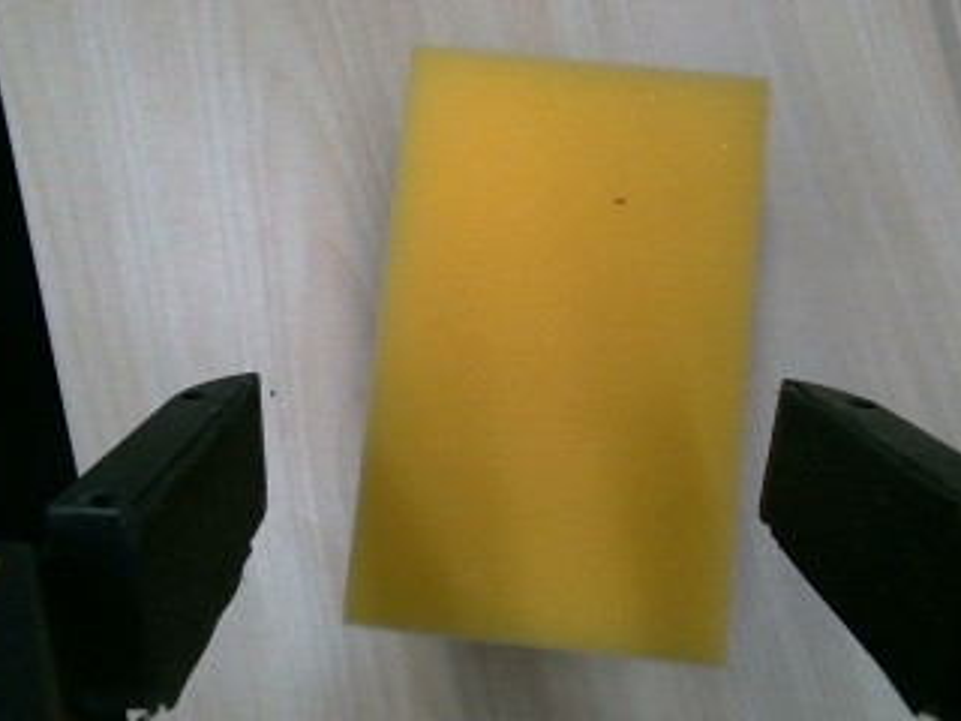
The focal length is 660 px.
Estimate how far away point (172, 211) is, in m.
0.159
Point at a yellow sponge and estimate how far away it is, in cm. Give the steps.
Pixel: (545, 527)
Opposite edges: (533, 645), (588, 65)
Size in the image = sqrt((588 - 533)^2 + (645 - 65)^2) = 583 px
Actual size: about 10.8 cm
Depth = focal length * actual size / size in the image = 660 * 10.8 / 583 = 12.2 cm
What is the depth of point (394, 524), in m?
0.119
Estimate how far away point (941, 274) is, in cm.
15.3
